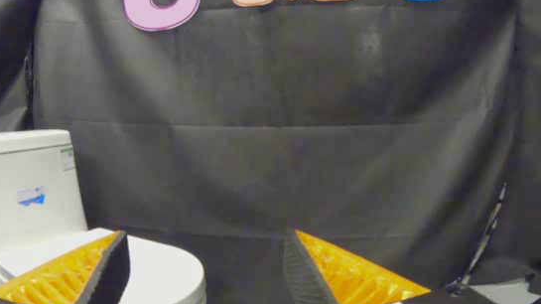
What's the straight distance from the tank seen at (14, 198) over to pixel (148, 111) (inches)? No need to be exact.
18 in.
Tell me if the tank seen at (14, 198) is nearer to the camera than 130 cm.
Yes.
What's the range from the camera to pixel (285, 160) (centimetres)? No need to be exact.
85 cm.
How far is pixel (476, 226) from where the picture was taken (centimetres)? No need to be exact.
83 cm.
